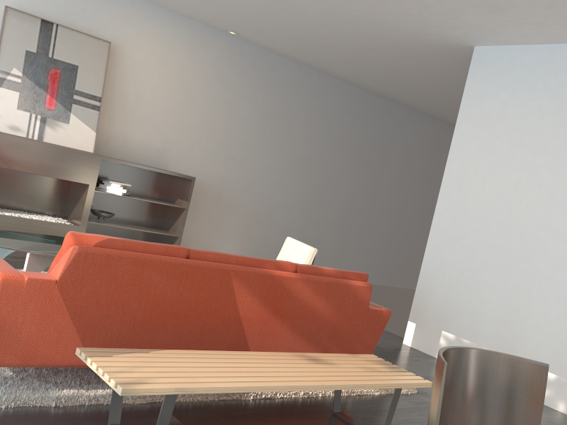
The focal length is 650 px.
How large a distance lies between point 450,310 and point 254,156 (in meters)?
4.12

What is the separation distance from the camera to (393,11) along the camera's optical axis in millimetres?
6099

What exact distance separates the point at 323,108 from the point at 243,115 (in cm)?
149

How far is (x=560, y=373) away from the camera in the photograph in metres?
5.41

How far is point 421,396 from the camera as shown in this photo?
4.83 metres

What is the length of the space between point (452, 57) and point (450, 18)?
54.0 inches

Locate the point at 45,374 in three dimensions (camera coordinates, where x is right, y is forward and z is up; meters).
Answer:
(-1.25, 3.43, -0.85)

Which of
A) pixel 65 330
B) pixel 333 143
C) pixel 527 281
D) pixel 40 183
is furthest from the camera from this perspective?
pixel 333 143

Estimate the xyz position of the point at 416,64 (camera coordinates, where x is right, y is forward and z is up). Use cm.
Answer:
(165, 797, 183)

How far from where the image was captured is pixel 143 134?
8.32m

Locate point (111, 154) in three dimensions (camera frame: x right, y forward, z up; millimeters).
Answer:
(-2137, 8106, 719)

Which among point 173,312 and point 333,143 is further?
point 333,143

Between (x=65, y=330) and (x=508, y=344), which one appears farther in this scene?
(x=508, y=344)

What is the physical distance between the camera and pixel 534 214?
581 cm

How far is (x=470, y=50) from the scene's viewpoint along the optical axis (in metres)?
6.80

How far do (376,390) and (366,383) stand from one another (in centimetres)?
123

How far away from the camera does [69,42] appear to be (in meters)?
7.40

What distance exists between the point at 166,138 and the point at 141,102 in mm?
575

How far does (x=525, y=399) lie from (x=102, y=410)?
2174mm

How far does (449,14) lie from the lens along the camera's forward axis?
5.80 m

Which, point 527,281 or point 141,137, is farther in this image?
point 141,137

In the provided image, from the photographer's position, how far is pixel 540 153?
5.86 m

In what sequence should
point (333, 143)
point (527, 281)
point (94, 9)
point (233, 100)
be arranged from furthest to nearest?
point (333, 143) → point (233, 100) → point (94, 9) → point (527, 281)
